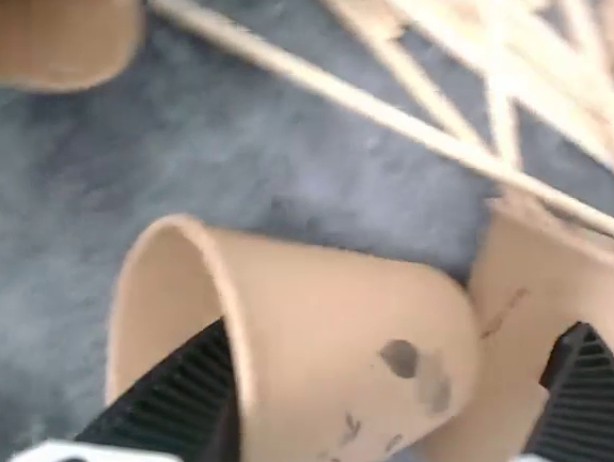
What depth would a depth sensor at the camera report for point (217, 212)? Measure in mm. ~174 millimeters
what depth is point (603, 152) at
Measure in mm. ~194 millimeters
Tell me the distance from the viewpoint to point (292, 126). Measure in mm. ~173 millimeters
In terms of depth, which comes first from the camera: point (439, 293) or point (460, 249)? point (439, 293)
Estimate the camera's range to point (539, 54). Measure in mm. ~185 millimeters
